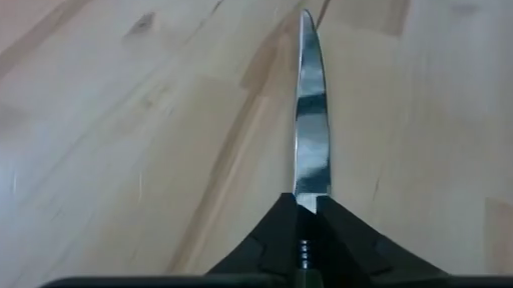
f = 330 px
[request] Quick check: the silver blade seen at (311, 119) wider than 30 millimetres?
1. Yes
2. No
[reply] 2.
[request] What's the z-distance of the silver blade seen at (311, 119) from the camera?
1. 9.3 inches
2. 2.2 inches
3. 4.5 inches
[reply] 3.
